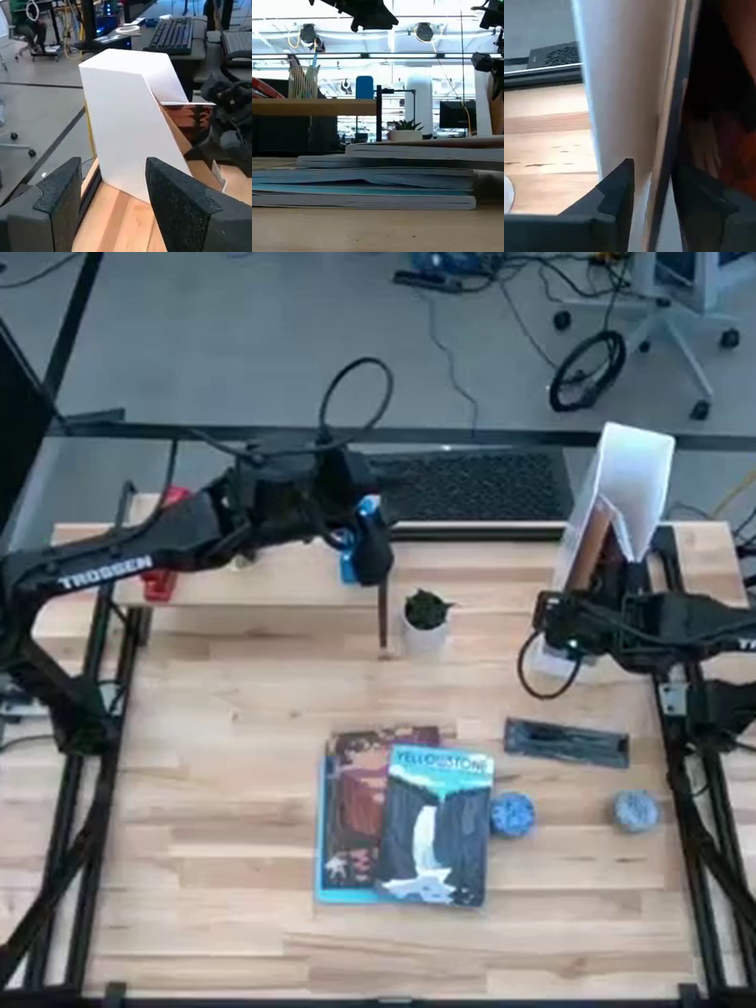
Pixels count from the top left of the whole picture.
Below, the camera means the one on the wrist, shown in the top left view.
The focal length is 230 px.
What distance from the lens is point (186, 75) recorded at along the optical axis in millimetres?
836

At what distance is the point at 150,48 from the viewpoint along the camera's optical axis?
0.808 meters

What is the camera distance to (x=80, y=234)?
17.72 inches

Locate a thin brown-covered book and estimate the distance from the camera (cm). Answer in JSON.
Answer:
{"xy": [188, 115], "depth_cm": 38.1}

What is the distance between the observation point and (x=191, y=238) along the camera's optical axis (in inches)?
2.73

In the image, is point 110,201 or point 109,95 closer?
point 109,95

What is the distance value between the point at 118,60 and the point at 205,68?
1.871 feet

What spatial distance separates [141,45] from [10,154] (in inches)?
65.57

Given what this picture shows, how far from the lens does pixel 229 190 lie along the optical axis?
525mm

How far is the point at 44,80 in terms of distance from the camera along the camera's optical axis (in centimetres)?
339.2

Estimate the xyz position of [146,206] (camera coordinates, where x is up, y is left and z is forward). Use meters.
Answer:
(-0.174, -0.043, 0.500)

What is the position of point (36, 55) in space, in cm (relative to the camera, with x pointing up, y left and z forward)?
(138.2, 175.9, 424.6)

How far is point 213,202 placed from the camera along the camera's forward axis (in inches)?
2.63

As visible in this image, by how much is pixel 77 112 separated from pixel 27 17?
2.561m

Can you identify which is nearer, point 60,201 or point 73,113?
point 60,201

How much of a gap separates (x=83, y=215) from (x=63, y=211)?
45.6 centimetres

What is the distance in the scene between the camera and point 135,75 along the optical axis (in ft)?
1.162

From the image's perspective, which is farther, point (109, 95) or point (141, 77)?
point (109, 95)
